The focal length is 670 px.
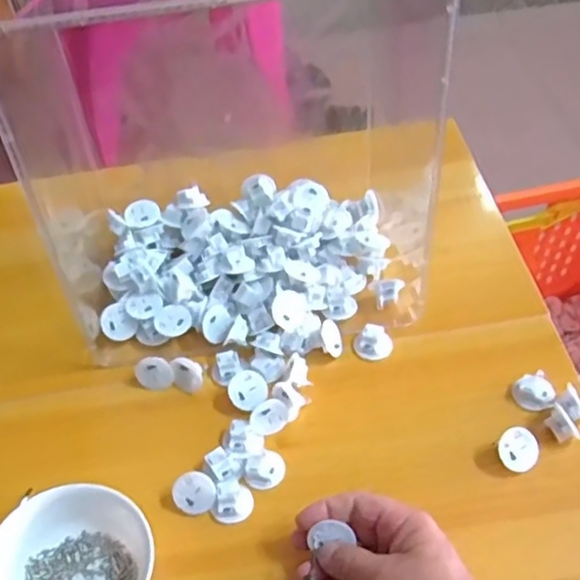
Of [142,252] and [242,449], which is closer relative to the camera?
[242,449]

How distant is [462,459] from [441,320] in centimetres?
18.3

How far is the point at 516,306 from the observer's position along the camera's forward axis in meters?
0.64

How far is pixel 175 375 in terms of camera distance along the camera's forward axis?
563 millimetres

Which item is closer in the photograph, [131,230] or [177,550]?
[177,550]

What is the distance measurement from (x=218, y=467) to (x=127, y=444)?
0.271 feet

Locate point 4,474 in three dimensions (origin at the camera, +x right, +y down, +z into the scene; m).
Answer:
(-0.232, 0.149, 0.532)

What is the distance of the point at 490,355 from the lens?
573 millimetres

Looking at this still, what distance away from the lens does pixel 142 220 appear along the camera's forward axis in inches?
25.14

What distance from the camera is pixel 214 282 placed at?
61.4cm

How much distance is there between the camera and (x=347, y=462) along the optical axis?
0.53 m

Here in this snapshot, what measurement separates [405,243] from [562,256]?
0.59 metres

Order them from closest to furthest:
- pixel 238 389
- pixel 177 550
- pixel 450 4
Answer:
pixel 450 4, pixel 177 550, pixel 238 389

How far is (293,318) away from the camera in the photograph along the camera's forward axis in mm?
582

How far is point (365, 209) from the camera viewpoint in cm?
66.1

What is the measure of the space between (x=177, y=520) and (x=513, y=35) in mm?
1644

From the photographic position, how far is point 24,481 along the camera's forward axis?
0.53 m

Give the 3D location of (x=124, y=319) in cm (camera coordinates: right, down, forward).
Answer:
(-14.6, 2.7, 59.5)

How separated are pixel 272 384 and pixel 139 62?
11.21 inches

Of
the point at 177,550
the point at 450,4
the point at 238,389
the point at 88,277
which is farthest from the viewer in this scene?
the point at 88,277

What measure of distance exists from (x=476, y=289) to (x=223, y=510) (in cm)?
32.7

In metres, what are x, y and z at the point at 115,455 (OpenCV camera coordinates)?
(-0.141, 0.134, 0.535)

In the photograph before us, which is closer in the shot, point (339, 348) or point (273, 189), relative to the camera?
point (339, 348)
